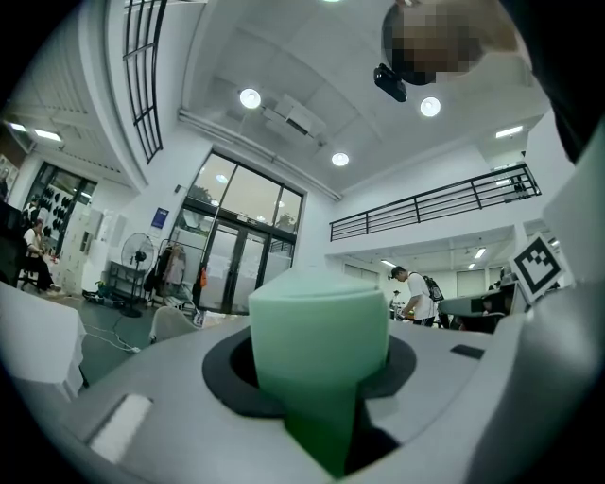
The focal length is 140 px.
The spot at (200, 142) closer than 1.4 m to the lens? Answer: Nope.
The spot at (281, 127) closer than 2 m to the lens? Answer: Nope.
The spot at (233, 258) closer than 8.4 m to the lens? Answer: Yep.
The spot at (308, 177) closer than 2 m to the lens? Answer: Nope.
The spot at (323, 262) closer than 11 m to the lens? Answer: Yep.
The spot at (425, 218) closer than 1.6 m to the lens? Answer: Nope.
